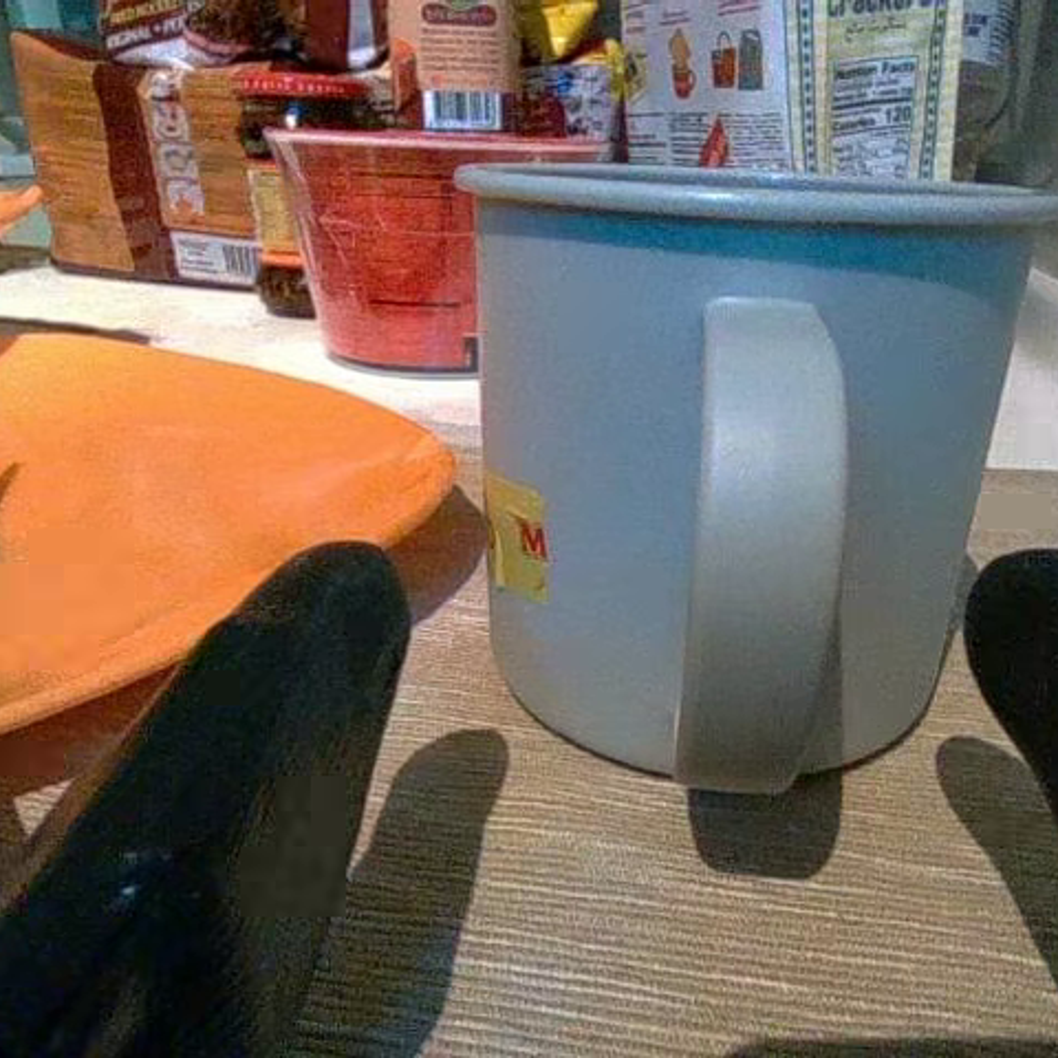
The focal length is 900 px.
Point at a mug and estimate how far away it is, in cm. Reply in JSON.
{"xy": [743, 369], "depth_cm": 8.4}
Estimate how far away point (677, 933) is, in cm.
10.2
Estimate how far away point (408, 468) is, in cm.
19.3
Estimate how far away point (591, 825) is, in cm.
11.7
